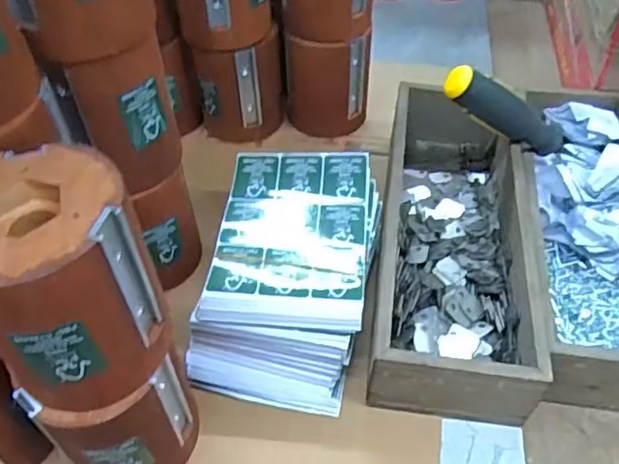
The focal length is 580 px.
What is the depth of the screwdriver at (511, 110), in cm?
44.4
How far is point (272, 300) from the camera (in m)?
0.389
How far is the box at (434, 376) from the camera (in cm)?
45.3
